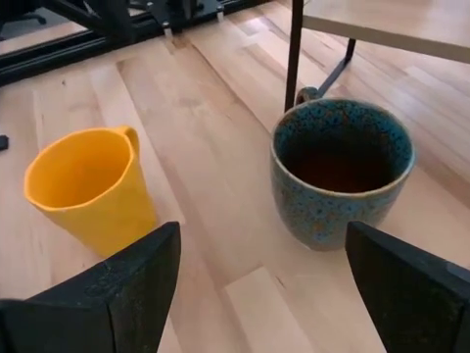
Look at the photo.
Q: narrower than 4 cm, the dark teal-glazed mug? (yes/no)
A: No.
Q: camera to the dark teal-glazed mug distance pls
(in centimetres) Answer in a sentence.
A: The photo places the dark teal-glazed mug at a depth of 28.8 cm.
